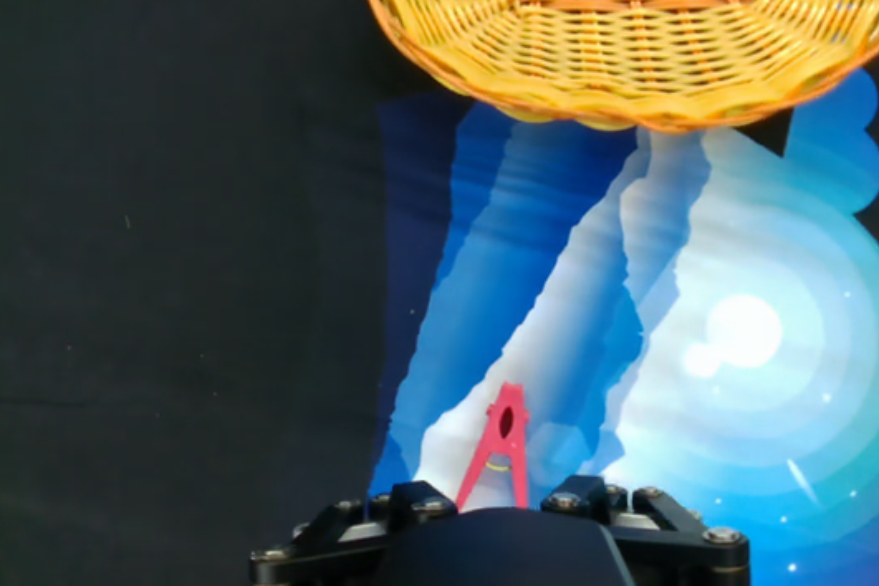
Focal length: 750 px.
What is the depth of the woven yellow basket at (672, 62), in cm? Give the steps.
Physical size ≈ 16.9 cm
Opposite edges: (413, 61), (866, 61)
Size in pixels = 866 − 413 = 453 px
Depth = focal length × physical size ÷ size in pixels = 750 × 16.9 ÷ 453 = 28.0 cm
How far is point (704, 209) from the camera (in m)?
0.31
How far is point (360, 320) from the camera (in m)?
0.30
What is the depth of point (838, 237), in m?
0.31
